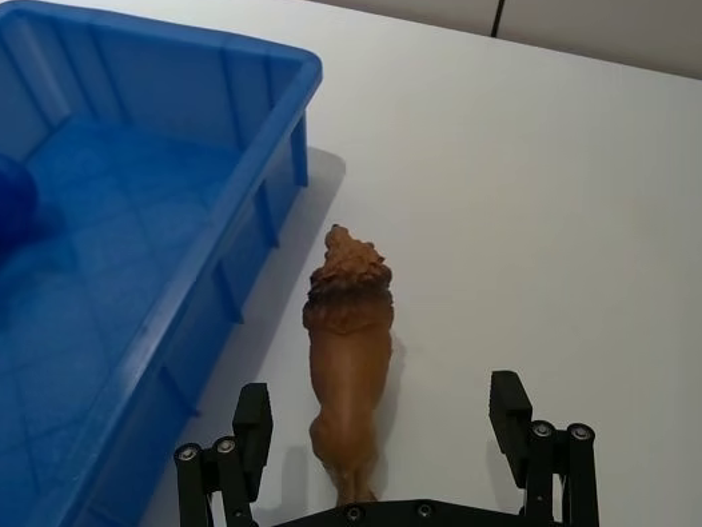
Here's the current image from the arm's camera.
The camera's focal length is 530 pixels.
| 3D dist the spot at (74, 146) to the spot at (518, 40) (meters) | 0.33 |
| real distance the spot at (268, 355) to the spot at (219, 363) (meters) | 0.02 |
| deeper of the spot at (219, 363) and the spot at (475, 191) | spot at (475, 191) |
| the spot at (234, 379) camera depth (meters) | 0.23 |
